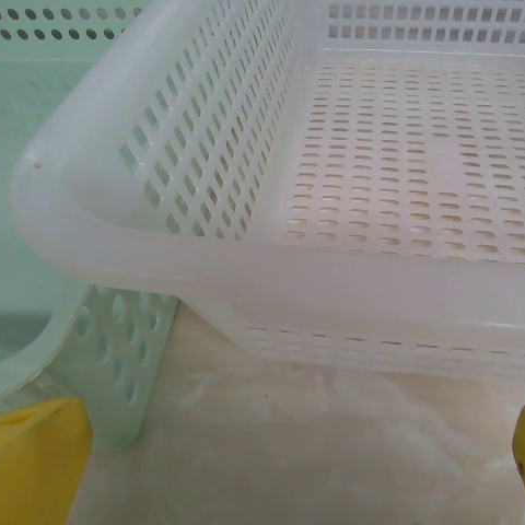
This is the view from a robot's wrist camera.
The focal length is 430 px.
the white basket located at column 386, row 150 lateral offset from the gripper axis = right by 5 cm
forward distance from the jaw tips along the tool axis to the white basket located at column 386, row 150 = 21 cm
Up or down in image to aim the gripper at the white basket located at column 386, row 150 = up
